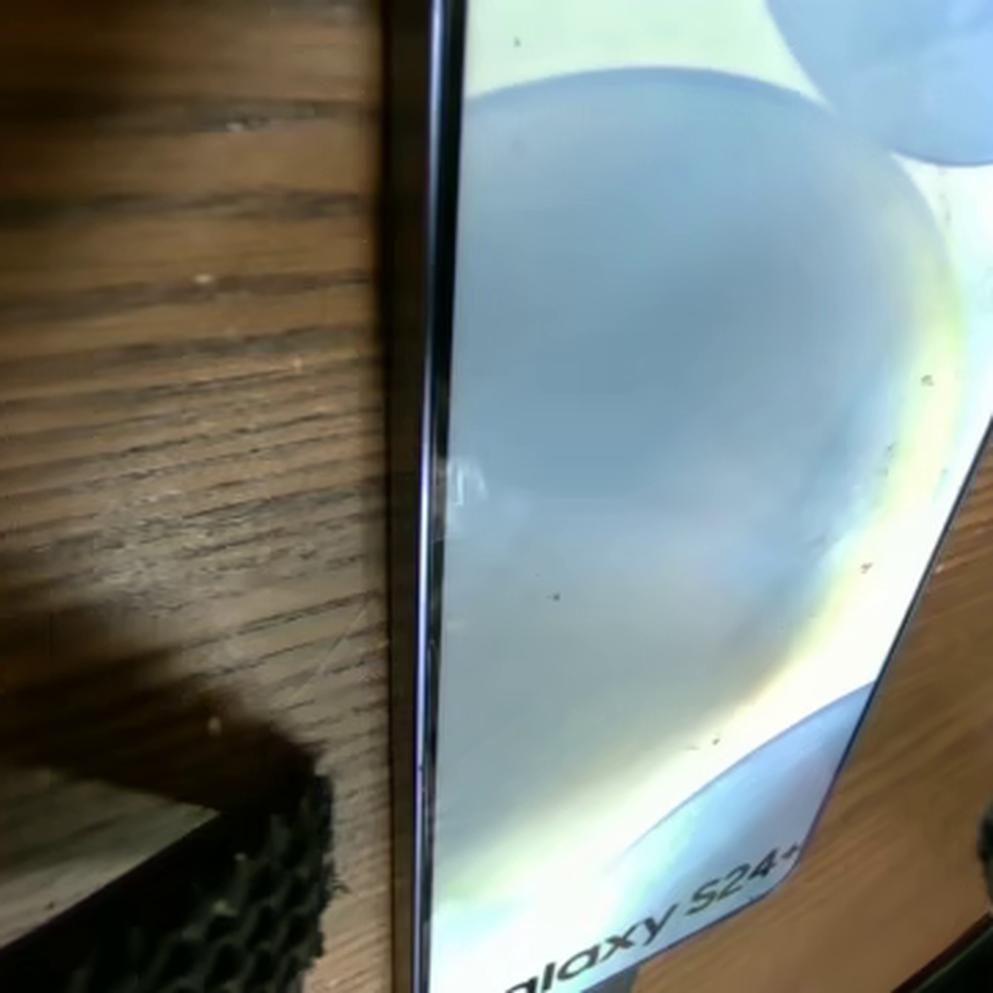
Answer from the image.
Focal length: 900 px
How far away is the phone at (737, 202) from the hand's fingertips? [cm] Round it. 6 centimeters.
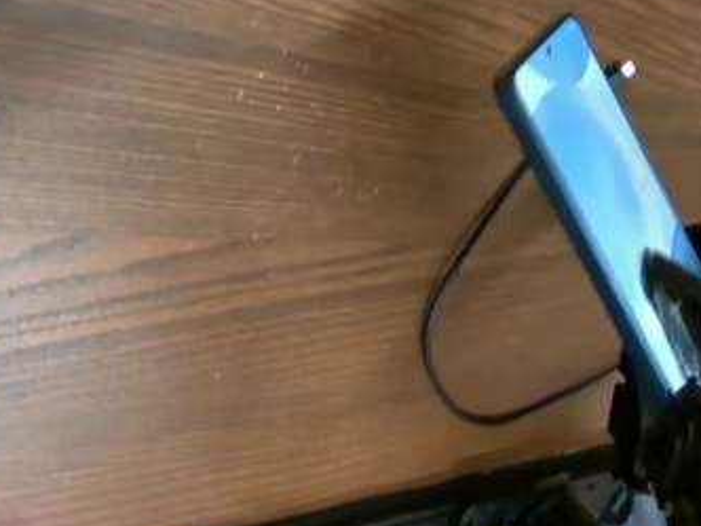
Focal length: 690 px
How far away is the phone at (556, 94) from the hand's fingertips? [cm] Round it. 19 centimeters.
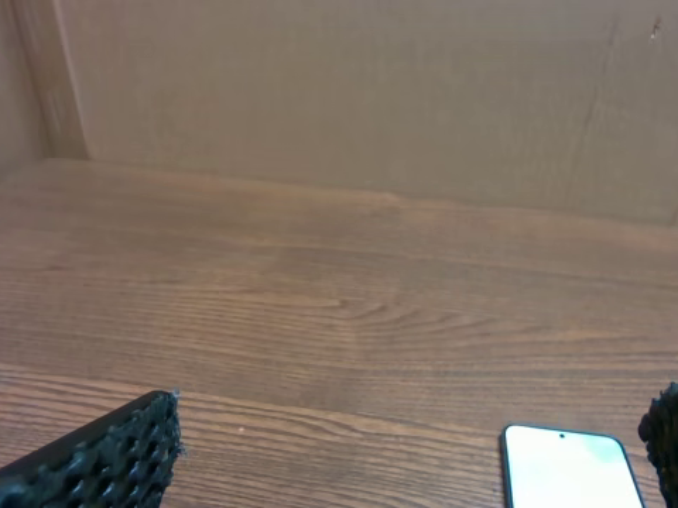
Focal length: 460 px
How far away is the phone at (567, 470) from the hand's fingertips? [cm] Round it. 22 centimeters.
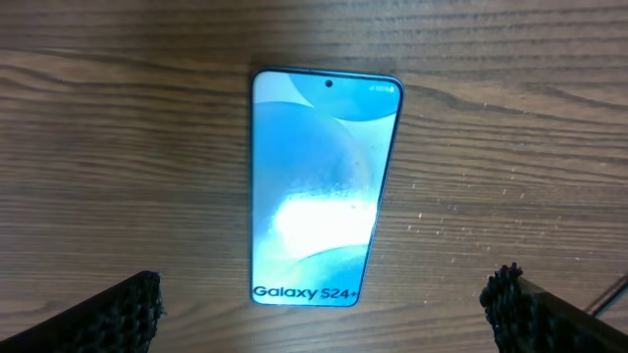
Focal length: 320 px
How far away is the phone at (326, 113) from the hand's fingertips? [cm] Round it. 9 centimeters.
